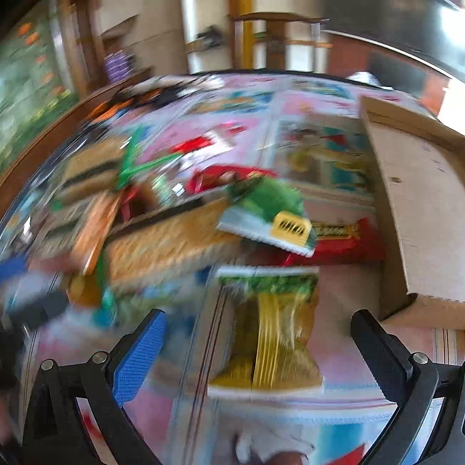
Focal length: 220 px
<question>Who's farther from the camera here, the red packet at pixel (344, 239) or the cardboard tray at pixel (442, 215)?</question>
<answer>My answer is the cardboard tray.</answer>
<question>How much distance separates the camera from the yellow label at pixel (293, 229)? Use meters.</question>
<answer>Around 0.111 meters.</answer>
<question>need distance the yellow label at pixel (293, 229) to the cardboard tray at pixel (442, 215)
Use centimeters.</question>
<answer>roughly 15.8 centimeters</answer>
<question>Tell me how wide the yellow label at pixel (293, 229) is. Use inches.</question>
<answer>That'd be about 0.8 inches.</answer>
